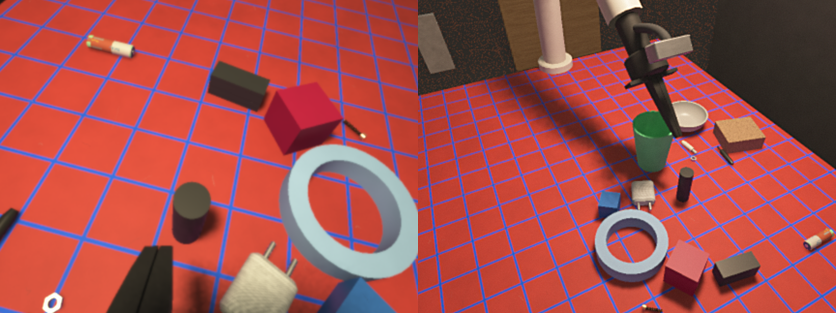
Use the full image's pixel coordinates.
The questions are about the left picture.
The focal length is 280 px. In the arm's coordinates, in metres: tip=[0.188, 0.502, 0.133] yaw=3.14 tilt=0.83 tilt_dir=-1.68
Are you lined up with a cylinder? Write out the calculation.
Cylinder: pixel (189, 211)
Where the gripper would land if lowered straight down: (163, 283)
Offset right in the image ≈ 0.013 m
Offset up in the image ≈ 0.030 m
Image right, in the arm's axes = (cos(yaw), sin(yaw)) = (cos(3.14), sin(3.14)) = (-1.000, 0.002)
Image up, in the arm's axes = (-sin(yaw), cos(yaw)) = (-0.002, -1.000)
Move = offset right · image right + offset up · image up = 0.013 · (-1.000, 0.002) + 0.030 · (-0.002, -1.000) = (-0.013, -0.030) m
Target = tip + move = (0.188, 0.502) + (-0.013, -0.030) = (0.175, 0.472) m
Length of the move = √((-0.013)² + (-0.030)²) = 0.033 m
Lined up (within 0.02 m)? 0.033 ≥ 0.02, so no
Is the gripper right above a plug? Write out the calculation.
Plug: pixel (260, 297)
Where the gripper would land if lowered straight down: (163, 283)
Offset right in the image ≈ 0.064 m
Offset up in the image ≈ -0.010 m
Image right, in the arm's axes = (cos(yaw), sin(yaw)) = (cos(3.14), sin(3.14)) = (-1.000, 0.002)
Image up, in the arm's axes = (-sin(yaw), cos(yaw)) = (-0.002, -1.000)
Move = offset right · image right + offset up · image up = 0.064 · (-1.000, 0.002) + (-0.010) · (-0.002, -1.000) = (-0.064, 0.010) m
Target = tip + move = (0.188, 0.502) + (-0.064, 0.010) = (0.124, 0.512) m
Length of the move = √((-0.064)² + 0.010²) = 0.065 m
Lined up (within 0.02 m)? 0.065 ≥ 0.02, so no
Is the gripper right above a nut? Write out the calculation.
Nut: pixel (49, 301)
Where the gripper would land if lowered straight down: (163, 283)
Offset right in the image ≈ -0.071 m
Offset up in the image ≈ -0.011 m
Image right, in the arm's axes = (cos(yaw), sin(yaw)) = (cos(3.14), sin(3.14)) = (-1.000, 0.002)
Image up, in the arm's axes = (-sin(yaw), cos(yaw)) = (-0.002, -1.000)
Move = offset right · image right + offset up · image up = -0.071 · (-1.000, 0.002) + (-0.011) · (-0.002, -1.000) = (0.071, 0.011) m
Target = tip + move = (0.188, 0.502) + (0.071, 0.011) = (0.259, 0.513) m
Length of the move = √(0.071² + 0.011²) = 0.072 m
Lined up (within 0.02 m)? 0.072 ≥ 0.02, so no
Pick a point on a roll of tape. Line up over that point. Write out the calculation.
Roll of tape: pixel (385, 199)
Where the gripper would land if lowered straight down: (163, 283)
Offset right in the image ≈ 0.183 m
Offset up in the image ≈ 0.063 m
Image right, in the arm's axes = (cos(yaw), sin(yaw)) = (cos(3.14), sin(3.14)) = (-1.000, 0.002)
Image up, in the arm's axes = (-sin(yaw), cos(yaw)) = (-0.002, -1.000)
Move = offset right · image right + offset up · image up = 0.183 · (-1.000, 0.002) + 0.063 · (-0.002, -1.000) = (-0.183, -0.063) m
Target = tip + move = (0.188, 0.502) + (-0.183, -0.063) = (0.005, 0.439) m
Length of the move = √((-0.183)² + (-0.063)²) = 0.194 m
Already lined up (within 0.02 m)? 0.194 ≥ 0.02, so no
